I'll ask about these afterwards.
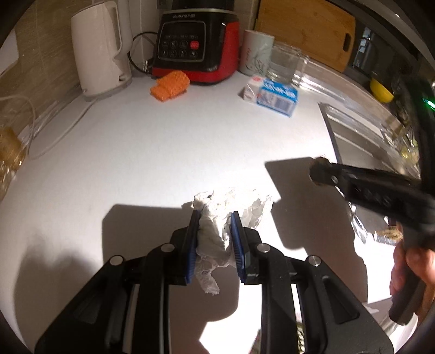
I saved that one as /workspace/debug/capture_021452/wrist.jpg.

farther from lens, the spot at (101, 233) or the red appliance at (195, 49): the red appliance at (195, 49)
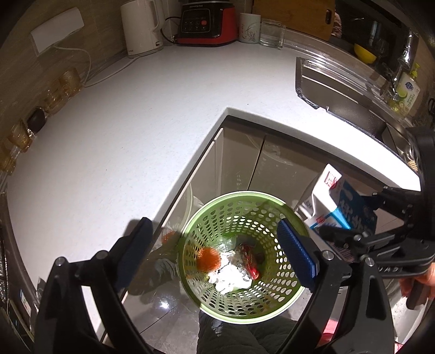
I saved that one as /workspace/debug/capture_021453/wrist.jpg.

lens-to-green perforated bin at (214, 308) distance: 24.1 cm
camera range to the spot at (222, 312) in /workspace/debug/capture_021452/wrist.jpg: 11.3 cm
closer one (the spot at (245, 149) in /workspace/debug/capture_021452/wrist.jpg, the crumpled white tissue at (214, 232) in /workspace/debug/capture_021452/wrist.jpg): the crumpled white tissue at (214, 232) in /workspace/debug/capture_021452/wrist.jpg
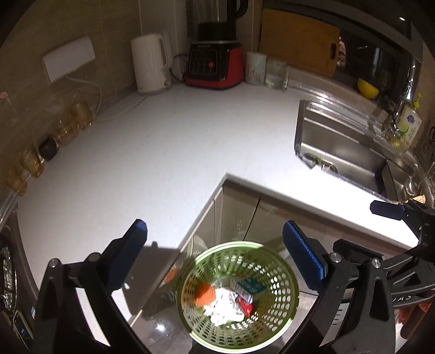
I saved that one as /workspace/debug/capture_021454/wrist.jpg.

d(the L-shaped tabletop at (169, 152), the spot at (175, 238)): 17.9 cm
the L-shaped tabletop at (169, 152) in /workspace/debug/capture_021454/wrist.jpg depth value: 32.8 cm
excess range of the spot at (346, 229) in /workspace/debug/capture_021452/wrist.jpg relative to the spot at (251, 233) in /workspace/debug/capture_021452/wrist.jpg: 7.5 cm
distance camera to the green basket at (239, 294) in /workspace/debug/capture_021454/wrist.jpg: 41.9 cm
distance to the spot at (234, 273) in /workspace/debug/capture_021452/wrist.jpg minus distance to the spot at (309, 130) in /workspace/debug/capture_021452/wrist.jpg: -14.4 cm
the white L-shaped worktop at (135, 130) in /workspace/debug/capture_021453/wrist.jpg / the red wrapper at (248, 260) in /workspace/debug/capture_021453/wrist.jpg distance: 45.8 cm
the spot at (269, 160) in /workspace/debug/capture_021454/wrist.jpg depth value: 31.0 cm
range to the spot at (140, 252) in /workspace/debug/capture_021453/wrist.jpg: 8.3 cm
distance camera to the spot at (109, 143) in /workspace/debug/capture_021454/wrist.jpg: 36.6 cm
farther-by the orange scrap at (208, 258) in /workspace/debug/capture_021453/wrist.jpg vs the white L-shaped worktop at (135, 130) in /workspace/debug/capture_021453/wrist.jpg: 18.7 cm
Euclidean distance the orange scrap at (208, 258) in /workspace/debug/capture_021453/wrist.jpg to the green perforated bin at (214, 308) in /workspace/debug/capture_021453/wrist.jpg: 17.5 cm
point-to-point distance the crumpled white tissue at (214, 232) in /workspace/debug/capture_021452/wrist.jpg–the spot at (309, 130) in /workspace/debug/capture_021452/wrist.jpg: 28.5 cm
